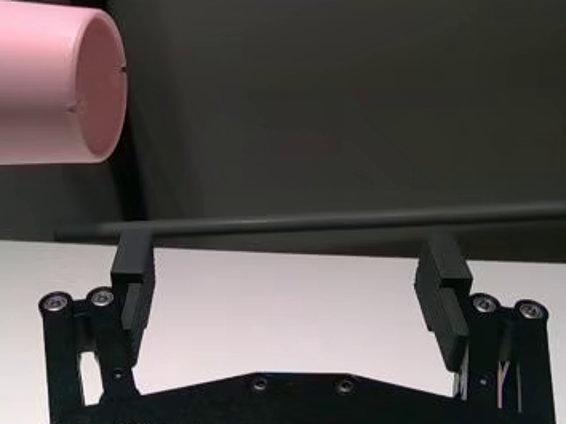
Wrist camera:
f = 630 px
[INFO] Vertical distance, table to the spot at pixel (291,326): 0.0 centimetres
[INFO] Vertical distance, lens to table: 26.6 centimetres
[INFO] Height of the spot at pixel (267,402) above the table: 18.5 centimetres
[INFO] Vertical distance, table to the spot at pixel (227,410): 18.6 centimetres
